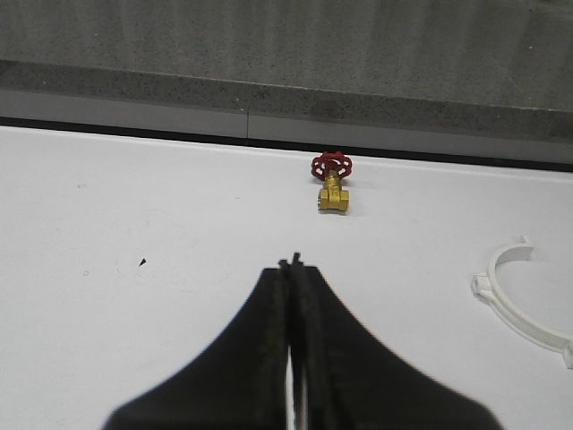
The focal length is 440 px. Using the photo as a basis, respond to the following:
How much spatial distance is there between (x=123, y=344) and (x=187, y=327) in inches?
2.07

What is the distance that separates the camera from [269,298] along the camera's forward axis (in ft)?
0.34

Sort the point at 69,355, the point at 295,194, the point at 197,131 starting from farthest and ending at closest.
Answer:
the point at 197,131 → the point at 295,194 → the point at 69,355

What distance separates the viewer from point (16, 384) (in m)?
0.33

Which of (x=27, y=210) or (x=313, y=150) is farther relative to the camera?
(x=313, y=150)

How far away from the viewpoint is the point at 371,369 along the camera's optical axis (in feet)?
0.23

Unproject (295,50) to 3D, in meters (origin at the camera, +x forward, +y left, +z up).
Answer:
(0.629, -0.011, 0.206)

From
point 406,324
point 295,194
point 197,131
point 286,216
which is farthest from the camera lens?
point 197,131

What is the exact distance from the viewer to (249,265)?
0.45 metres

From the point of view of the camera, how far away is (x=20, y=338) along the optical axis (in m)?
0.36

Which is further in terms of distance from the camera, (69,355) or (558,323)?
(558,323)

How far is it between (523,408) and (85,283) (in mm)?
388

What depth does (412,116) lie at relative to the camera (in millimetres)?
585

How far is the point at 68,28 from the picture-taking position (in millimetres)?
612

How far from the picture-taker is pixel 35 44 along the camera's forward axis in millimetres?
587

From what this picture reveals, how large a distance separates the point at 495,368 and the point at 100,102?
1.791ft

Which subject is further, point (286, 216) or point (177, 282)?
point (286, 216)

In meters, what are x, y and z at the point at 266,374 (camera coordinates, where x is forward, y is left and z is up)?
(0.069, 0.003, -0.028)

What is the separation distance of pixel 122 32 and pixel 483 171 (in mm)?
544

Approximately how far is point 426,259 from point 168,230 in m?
0.28

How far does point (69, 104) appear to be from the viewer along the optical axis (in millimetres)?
591

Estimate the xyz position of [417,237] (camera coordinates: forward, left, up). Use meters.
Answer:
(0.501, -0.148, -0.049)

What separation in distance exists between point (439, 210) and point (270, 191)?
209 mm
